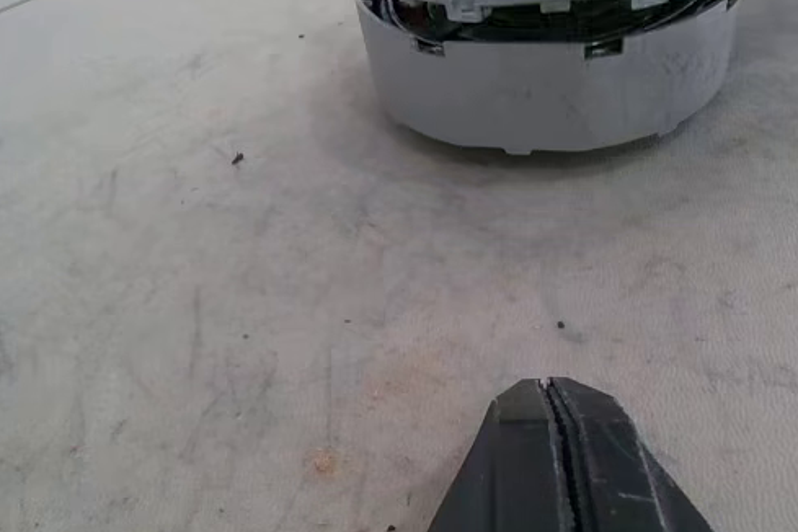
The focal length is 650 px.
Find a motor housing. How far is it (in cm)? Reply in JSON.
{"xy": [547, 79], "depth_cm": 12.1}
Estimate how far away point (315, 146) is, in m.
0.15
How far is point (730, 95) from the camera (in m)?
0.15
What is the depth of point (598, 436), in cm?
7.8
